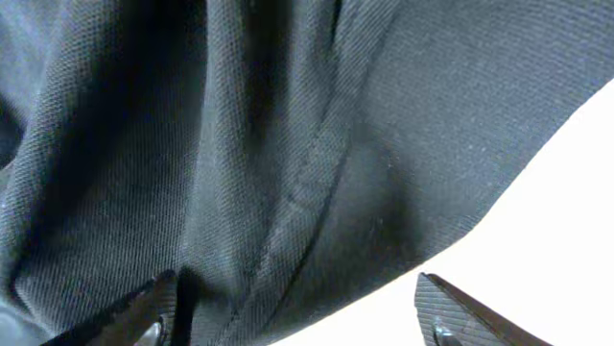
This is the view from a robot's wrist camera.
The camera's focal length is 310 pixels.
- the depth at the spot at pixel (526,219)?
- 9.8 cm
- How much is the distance from the spot at pixel (83,325) to the spot at pixel (376,326)?
- 10.9 cm
- Give the 3D distance separating the spot at pixel (571,178) and the spot at pixel (526,219).
- 1.7 cm
- For this photo, is the spot at pixel (571,178) or the spot at pixel (346,312) closer to the camera?
- the spot at pixel (571,178)
- Find the depth of the spot at pixel (83,325).
- 6.0 cm
- State how much farther from the camera the spot at pixel (376,326) is than the spot at pixel (569,232).
- 3.6 cm
- How far are the spot at pixel (569,232) and the spot at pixel (346,312) from each other?
- 8.5 cm
